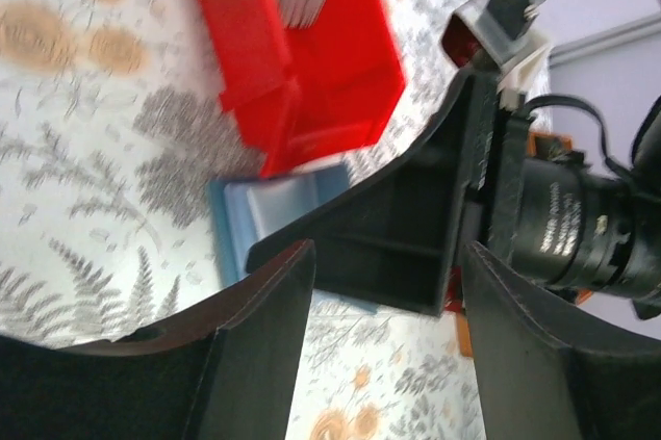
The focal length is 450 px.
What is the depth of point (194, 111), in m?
0.298
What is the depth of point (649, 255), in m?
0.193
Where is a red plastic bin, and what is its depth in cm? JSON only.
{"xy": [314, 80], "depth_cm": 38.1}
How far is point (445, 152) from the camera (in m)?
0.180
